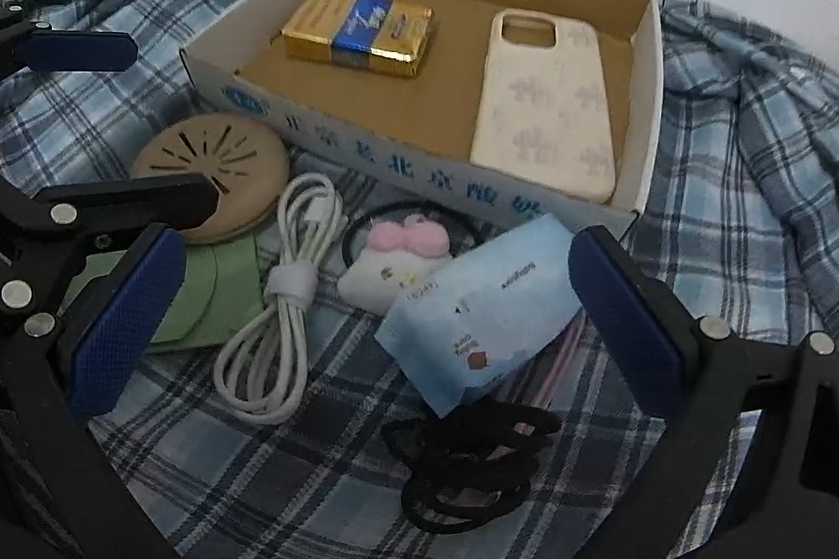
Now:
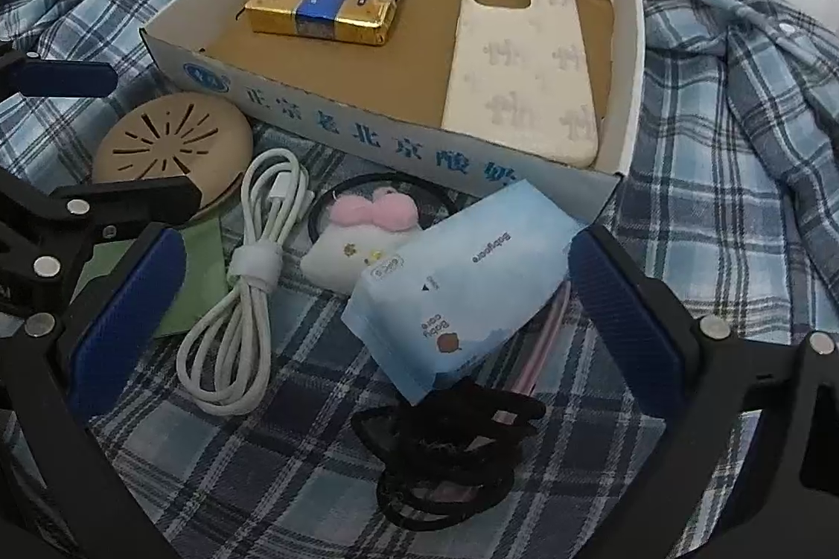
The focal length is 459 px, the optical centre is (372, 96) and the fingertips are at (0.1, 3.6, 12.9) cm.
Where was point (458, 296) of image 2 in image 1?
[487, 318]
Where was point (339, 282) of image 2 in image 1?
[374, 303]
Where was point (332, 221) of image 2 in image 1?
[368, 245]
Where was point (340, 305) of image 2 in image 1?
[371, 324]
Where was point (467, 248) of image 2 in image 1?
[495, 275]
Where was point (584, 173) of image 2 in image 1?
[601, 208]
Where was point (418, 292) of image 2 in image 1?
[451, 314]
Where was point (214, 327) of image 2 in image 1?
[250, 341]
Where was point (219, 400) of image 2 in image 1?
[254, 409]
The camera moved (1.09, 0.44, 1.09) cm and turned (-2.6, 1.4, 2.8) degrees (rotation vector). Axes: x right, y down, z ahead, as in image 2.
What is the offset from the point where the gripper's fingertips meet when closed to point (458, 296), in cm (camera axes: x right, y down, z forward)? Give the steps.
Match in image 1: (487, 318)
Lens distortion: too large to triangulate
Depth by eye ≈ 11.7 cm
Right of the camera ≈ 2.4 cm
Down from the camera ≈ 5.6 cm
Offset = (right, down, depth) − fingertips = (2.4, 5.6, 11.7) − (0.1, 3.6, 12.9) = (2.3, 2.0, -1.2) cm
Would the fingertips close on that exact spot? maybe
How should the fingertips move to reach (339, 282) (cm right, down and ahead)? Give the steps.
Match in image 1: (374, 303)
Lens distortion: too large to triangulate
Depth by eye ≈ 13.9 cm
Right of the camera ≈ -1.1 cm
Down from the camera ≈ 6.0 cm
Offset = (right, down, depth) − fingertips = (-1.1, 6.0, 13.9) − (0.1, 3.6, 12.9) = (-1.2, 2.4, 1.0) cm
Would the fingertips close on that exact spot? no
